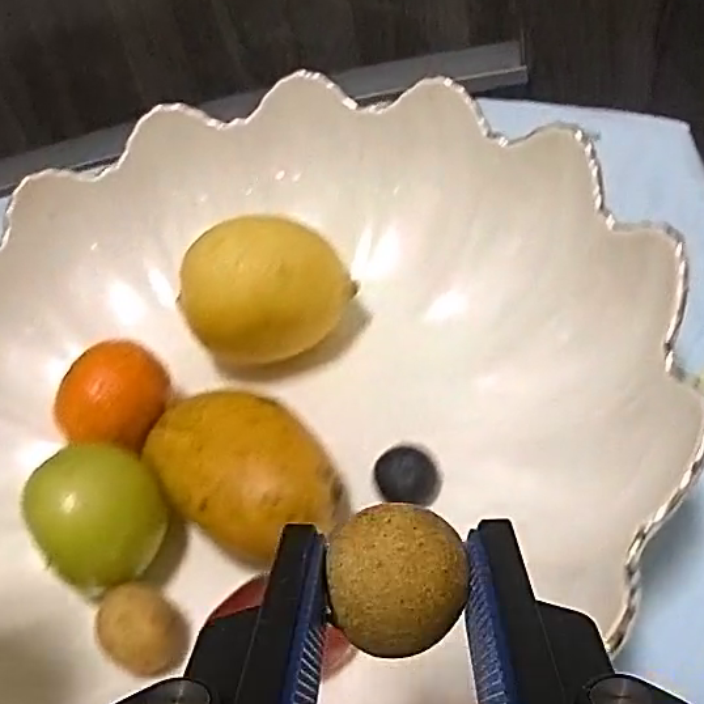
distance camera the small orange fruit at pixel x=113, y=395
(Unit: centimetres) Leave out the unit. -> 26
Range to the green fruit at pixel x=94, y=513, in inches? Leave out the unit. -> 9
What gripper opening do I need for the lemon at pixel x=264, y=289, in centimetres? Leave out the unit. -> 6
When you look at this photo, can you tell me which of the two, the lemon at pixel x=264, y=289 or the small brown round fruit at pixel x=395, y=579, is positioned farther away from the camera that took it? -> lemon
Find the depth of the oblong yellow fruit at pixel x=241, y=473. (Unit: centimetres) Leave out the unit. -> 24
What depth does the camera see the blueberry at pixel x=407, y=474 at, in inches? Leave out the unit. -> 10
